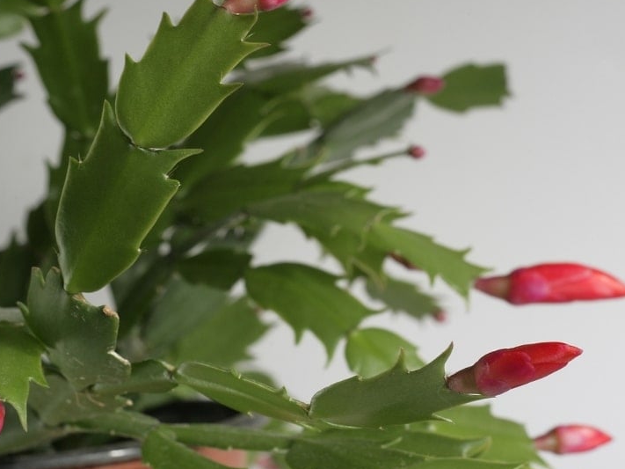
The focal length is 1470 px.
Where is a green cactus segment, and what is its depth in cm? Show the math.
Pixel: (110, 206)
Edges: (72, 290), (138, 147)
Size in pixels = sqrt((138 - 72)^2 + (290 - 147)^2) = 157 px
True size ≈ 3.5 cm
Distance from the camera = focal length * true size / size in pixels = 1470 * 3.5 / 157 = 32.8 cm
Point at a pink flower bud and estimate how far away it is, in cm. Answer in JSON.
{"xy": [553, 284], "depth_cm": 39.2}
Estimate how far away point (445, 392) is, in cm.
32.1
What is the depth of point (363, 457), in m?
0.363
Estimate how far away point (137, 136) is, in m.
0.320
